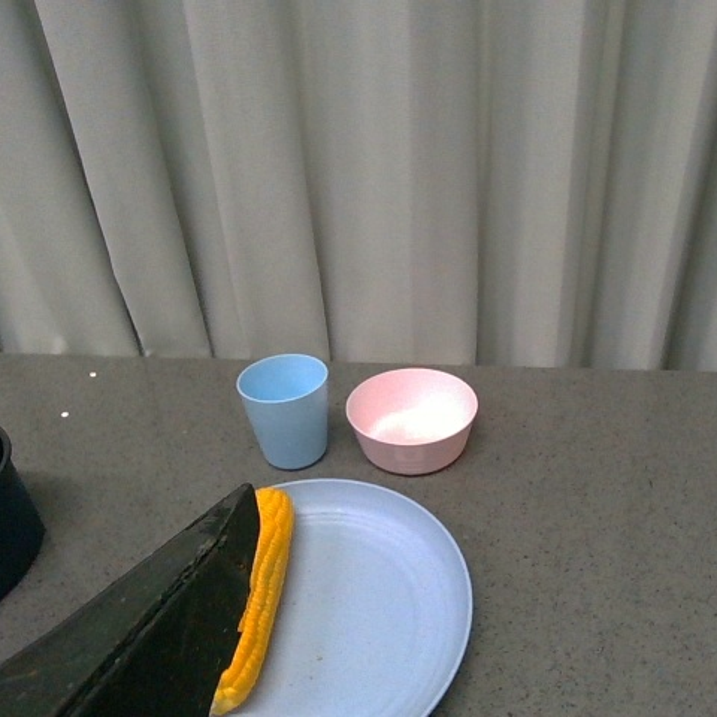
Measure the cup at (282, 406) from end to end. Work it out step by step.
Real size ≈ 10.3 cm
Edges: (282, 354), (282, 468)
Apparent size = 468 − 354 = 114 px
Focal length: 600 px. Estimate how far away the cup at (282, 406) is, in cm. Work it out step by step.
Depth = focal length × real size ÷ apparent size = 600 × 10.3 ÷ 114 = 54.2 cm
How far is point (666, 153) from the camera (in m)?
0.57
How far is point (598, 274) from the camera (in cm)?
67.1
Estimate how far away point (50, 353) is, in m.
0.73
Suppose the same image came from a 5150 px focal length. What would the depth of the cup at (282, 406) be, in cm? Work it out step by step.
Depth = focal length × real size ÷ apparent size = 5150 × 10.3 ÷ 114 = 465.3 cm
